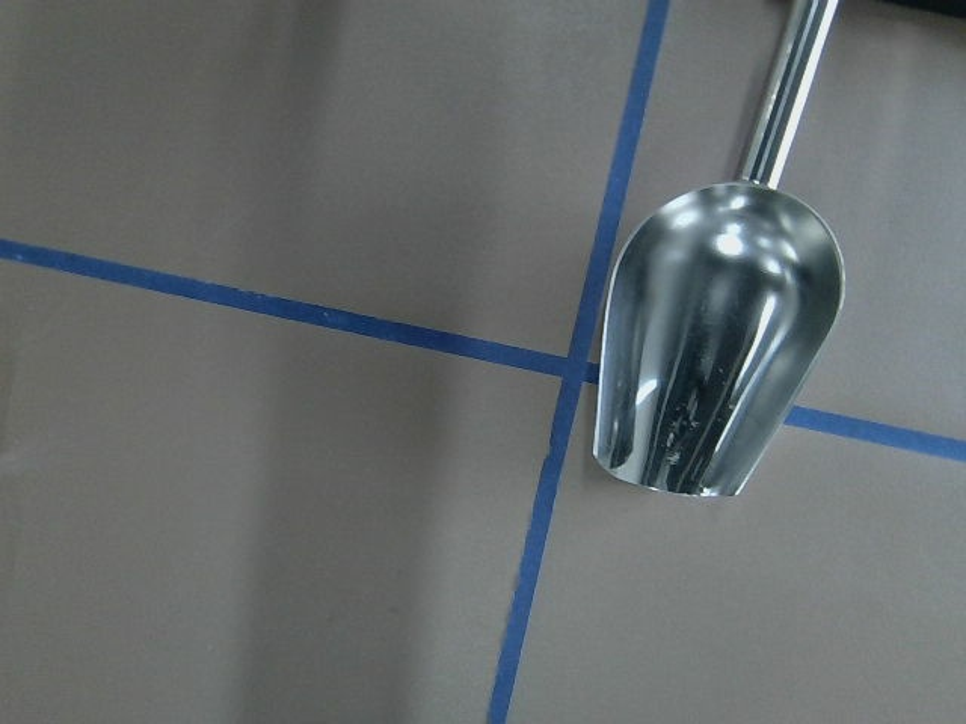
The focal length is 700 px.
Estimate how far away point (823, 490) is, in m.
0.343
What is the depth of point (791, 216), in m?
0.293
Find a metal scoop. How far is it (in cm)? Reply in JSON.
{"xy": [717, 340], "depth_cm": 31.2}
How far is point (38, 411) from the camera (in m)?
0.359
